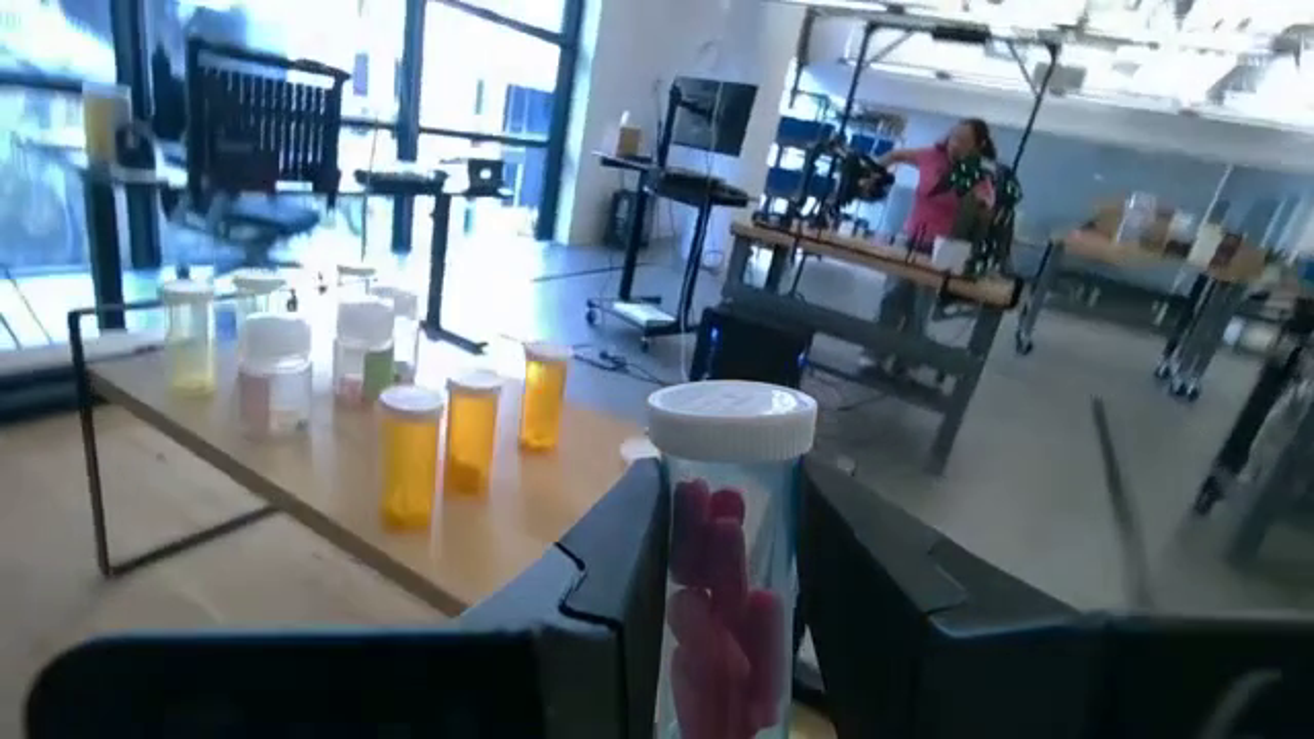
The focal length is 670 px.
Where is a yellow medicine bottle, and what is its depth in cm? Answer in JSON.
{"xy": [473, 389], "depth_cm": 30.9}
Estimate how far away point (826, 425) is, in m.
3.143
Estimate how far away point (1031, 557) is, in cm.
239.3
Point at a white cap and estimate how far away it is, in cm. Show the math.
Location: (723, 419)
Edges: (649, 420), (814, 420)
Size in the image = 814 - 649 = 165 px
Actual size ≈ 2.4 cm
Depth = focal length · actual size / size in the image = 670 · 2.4 / 165 = 9.7 cm
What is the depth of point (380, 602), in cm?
45.4
